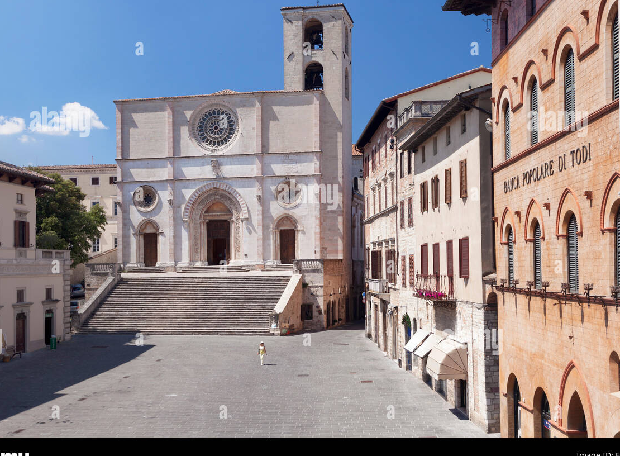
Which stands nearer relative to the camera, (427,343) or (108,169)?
(427,343)

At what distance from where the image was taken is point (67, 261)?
40.3 meters

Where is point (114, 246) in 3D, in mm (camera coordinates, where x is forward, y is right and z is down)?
(77450, -23070, 2136)

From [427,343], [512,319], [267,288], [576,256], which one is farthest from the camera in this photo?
[267,288]

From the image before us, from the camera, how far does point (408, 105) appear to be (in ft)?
108

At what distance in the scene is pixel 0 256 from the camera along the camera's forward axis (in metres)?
33.4

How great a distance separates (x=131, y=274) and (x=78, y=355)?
64.2ft

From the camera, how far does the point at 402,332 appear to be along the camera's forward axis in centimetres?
3203

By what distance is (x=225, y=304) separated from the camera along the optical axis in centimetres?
4467

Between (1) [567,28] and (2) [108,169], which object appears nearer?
(1) [567,28]

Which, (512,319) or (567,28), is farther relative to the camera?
(512,319)

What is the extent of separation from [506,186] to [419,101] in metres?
13.0

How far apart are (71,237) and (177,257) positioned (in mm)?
8597

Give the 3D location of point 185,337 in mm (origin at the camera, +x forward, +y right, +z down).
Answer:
(39863, -7524, 6608)

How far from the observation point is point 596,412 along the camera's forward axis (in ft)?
39.1

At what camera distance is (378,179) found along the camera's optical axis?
1626 inches

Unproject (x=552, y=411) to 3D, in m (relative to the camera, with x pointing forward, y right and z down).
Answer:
(13.94, 5.12, 3.86)

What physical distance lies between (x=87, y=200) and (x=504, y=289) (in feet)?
226

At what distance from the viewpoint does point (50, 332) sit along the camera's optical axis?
3827 centimetres

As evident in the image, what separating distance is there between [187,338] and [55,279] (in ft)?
28.4

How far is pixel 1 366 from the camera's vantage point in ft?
101

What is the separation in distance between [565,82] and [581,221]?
3.05 meters

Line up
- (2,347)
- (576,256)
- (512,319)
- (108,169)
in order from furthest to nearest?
(108,169)
(2,347)
(512,319)
(576,256)
